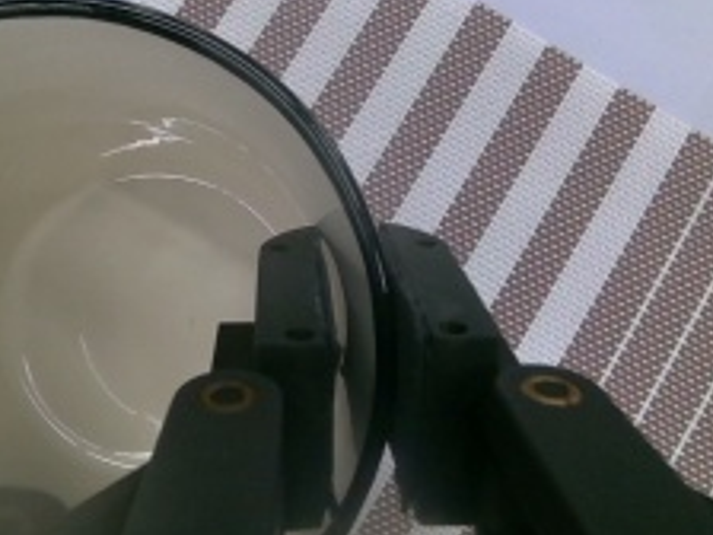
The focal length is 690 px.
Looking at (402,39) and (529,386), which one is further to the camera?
(402,39)

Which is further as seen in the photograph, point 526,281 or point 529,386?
point 526,281

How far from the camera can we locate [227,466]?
0.059 metres

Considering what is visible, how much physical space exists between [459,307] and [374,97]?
11.8 cm

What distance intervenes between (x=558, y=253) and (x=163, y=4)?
12.7 centimetres

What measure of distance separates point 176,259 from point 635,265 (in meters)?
0.122

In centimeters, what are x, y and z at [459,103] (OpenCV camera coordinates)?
(2.8, -4.5, 19.2)

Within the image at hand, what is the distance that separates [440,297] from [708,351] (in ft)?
0.458

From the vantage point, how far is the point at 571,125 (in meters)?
0.195

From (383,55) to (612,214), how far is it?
7.6 centimetres

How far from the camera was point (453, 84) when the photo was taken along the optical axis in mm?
192

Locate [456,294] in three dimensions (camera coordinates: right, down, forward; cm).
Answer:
(1.2, 0.3, 8.5)

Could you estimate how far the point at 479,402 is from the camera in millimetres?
76

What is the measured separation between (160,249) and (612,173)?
12.3 centimetres

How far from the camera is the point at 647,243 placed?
0.640 ft

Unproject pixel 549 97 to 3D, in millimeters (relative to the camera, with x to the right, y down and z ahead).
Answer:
(52, -47, 195)

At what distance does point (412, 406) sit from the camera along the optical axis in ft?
0.259

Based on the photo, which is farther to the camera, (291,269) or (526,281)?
(526,281)

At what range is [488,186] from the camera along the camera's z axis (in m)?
0.191

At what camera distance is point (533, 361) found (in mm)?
189

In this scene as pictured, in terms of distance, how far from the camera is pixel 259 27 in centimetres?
18.7
